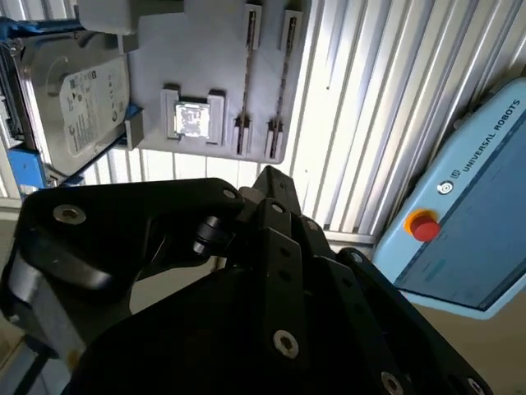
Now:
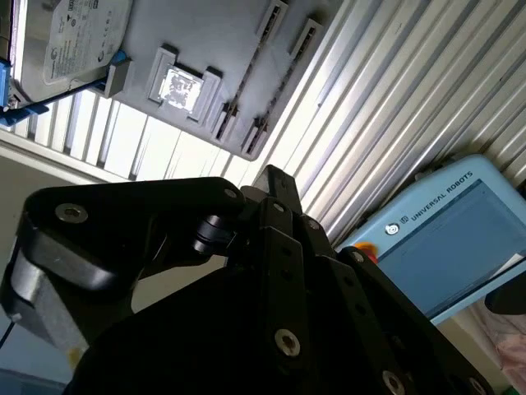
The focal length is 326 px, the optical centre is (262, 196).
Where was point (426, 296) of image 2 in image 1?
[512, 247]
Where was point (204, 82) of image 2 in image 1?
[210, 106]
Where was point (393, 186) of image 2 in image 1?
[433, 142]
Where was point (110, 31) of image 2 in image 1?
[115, 92]
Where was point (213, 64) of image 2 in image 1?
[214, 86]
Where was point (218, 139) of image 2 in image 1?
[239, 154]
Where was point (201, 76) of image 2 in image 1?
[206, 101]
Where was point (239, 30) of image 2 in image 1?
[226, 46]
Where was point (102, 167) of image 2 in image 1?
hidden
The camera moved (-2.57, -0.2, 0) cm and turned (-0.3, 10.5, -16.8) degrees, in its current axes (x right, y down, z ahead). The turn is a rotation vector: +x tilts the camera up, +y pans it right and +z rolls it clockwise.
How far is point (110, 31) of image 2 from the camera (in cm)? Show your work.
Same point in image 1: (115, 92)
Lens distortion: small
Corrected for the turn = (115, 92) rotated by (0.3, -10.5, 16.8) degrees = (79, 29)
Shift in x = 79 - 110 = -31 px
Pixels from centre = 79 - 262 = -183 px
Depth = (focal length * move right - pixels from centre * move ahead) / shift = (326 * (-2.57) - (-183) * 0) / (-31) = (-837.82 - 0) / (-31) = -837.82 / (-31) = 27.0 cm
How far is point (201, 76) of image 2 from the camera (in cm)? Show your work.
Same point in image 1: (206, 101)
Lens distortion: small
Corrected for the turn = (206, 101) rotated by (0.3, -10.5, 16.8) degrees = (175, 74)
Shift in x = 175 - 201 = -26 px
Pixels from centre = 175 - 262 = -87 px
Depth = (focal length * move right - pixels from centre * move ahead) / shift = (326 * (-2.57) - (-87) * 0) / (-26) = (-837.82 - 0) / (-26) = -837.82 / (-26) = 32.2 cm
